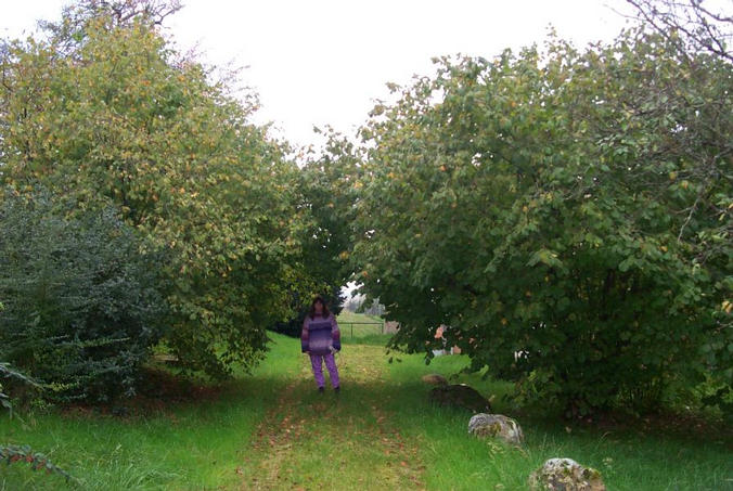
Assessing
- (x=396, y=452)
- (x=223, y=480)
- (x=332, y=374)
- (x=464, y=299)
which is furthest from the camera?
(x=332, y=374)

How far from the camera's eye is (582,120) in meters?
8.91

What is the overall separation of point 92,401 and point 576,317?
6770 mm

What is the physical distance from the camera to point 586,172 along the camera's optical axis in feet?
27.2

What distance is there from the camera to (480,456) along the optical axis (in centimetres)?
800

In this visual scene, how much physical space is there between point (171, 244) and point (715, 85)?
712 centimetres

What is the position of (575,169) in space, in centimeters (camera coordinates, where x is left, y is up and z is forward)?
(-243, 88, 839)

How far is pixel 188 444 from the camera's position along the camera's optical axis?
27.9 feet

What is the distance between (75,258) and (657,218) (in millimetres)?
7114

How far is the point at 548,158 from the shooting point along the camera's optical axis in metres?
8.69

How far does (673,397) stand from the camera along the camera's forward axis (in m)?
11.5

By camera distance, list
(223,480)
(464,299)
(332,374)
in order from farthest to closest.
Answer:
(332,374), (464,299), (223,480)

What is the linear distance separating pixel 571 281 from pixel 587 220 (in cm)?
156

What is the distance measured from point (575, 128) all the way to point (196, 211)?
5494mm

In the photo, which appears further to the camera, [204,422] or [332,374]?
[332,374]

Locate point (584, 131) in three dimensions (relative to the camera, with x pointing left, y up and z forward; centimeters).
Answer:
(-264, 138, 873)

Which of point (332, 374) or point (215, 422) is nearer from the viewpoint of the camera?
point (215, 422)

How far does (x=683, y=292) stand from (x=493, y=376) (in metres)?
3.38

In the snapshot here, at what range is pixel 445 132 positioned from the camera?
9.81 meters

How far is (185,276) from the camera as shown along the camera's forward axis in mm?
10531

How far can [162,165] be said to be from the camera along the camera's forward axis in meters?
10.6

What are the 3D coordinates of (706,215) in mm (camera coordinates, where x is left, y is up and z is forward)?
(-4178, 373, 8875)

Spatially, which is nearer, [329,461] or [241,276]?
[329,461]
